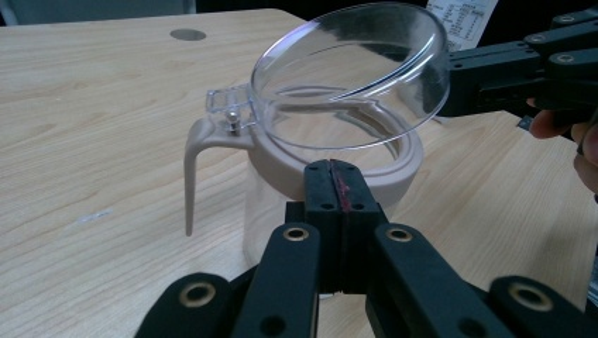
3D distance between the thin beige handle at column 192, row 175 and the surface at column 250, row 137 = 3.7 cm
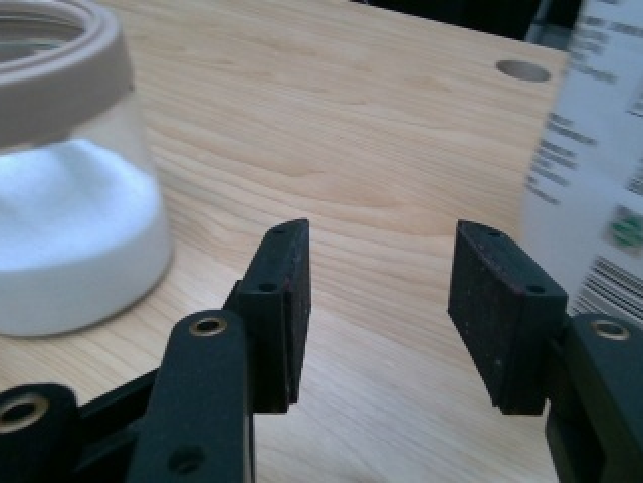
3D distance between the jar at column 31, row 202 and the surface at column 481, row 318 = 13.5 cm
